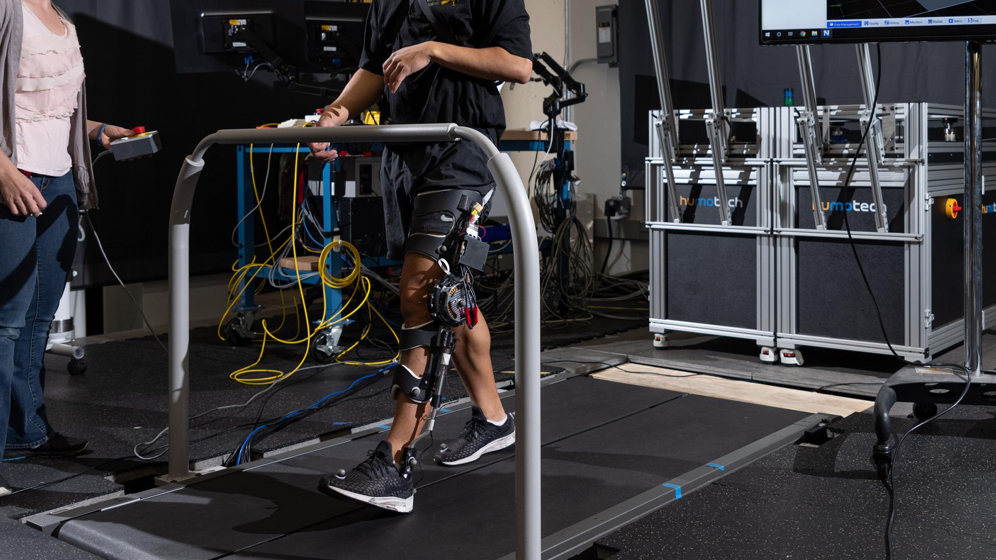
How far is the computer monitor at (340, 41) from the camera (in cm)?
428.5
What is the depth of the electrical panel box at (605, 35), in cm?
566.0
